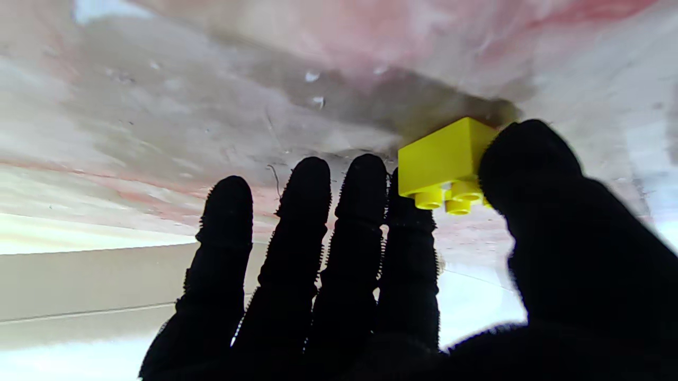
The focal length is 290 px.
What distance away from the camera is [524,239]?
0.206ft

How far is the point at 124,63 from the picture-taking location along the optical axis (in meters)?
0.08

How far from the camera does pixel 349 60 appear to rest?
74mm

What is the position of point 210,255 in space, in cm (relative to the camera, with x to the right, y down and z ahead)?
(-4.1, 2.3, 10.1)

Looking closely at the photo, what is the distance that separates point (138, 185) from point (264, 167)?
90 mm

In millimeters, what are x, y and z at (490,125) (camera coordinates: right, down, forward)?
(54, -22, 97)

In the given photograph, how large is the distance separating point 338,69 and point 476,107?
4.6cm

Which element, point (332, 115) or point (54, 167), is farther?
point (54, 167)

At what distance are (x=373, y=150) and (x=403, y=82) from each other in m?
0.04

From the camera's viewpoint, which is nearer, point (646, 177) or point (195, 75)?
point (195, 75)

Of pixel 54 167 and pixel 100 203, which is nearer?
pixel 54 167

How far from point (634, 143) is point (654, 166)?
3.5 cm

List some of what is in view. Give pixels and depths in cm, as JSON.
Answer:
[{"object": "loose yellow brick", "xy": [445, 153], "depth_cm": 9.2}]

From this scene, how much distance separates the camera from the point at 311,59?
2.94 inches

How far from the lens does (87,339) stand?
254 mm

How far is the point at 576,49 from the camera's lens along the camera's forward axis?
0.07m

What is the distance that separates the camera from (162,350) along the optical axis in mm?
83

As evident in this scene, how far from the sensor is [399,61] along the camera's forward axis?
74mm
